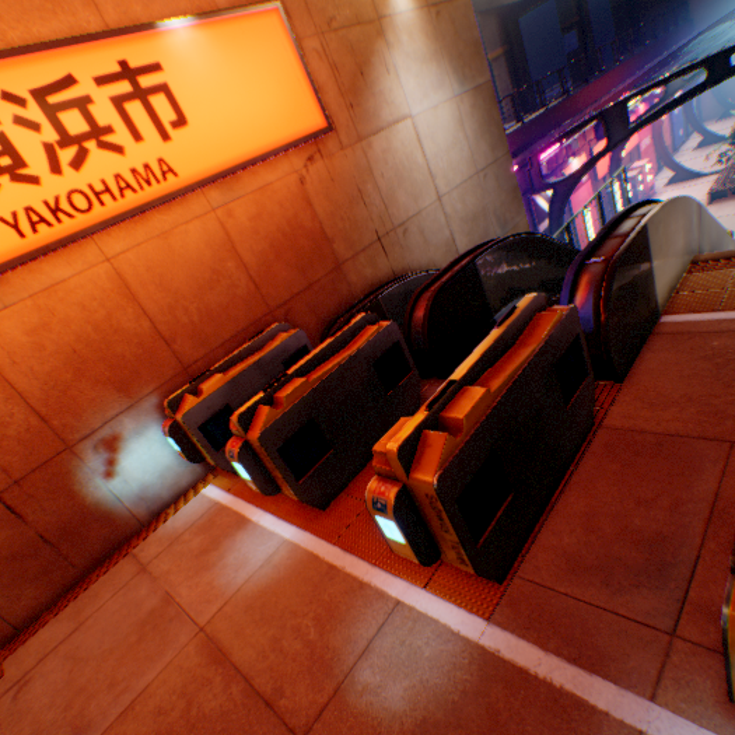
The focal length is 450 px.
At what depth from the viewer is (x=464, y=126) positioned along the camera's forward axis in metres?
9.55

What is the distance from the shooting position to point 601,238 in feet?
14.3

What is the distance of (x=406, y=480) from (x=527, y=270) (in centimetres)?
507

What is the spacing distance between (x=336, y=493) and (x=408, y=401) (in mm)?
1321

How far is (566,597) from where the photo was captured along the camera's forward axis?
100 inches

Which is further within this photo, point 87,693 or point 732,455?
point 87,693

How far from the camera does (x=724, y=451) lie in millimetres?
2939

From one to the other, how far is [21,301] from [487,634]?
5.27 m

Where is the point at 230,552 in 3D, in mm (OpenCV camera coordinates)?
(-1341, 1824, 4316)

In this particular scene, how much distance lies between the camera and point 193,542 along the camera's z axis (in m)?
4.74

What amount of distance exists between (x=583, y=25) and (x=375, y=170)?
48945mm

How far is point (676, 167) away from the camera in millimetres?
26603

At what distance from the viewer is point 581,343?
11.4ft

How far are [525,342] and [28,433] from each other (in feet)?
16.4

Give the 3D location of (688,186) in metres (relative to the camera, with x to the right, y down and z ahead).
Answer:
(18.31, -10.20, 25.81)

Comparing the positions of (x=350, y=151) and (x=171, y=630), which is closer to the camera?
(x=171, y=630)

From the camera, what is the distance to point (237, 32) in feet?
19.9

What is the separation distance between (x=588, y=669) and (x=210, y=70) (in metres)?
7.05

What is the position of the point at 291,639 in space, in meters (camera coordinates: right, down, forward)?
(-0.54, 1.97, 3.12)

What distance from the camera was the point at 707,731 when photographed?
5.87 feet

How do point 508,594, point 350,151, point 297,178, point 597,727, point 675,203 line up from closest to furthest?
point 597,727 < point 508,594 < point 675,203 < point 297,178 < point 350,151

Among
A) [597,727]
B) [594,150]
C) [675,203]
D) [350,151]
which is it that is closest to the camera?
[597,727]

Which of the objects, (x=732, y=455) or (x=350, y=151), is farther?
(x=350, y=151)
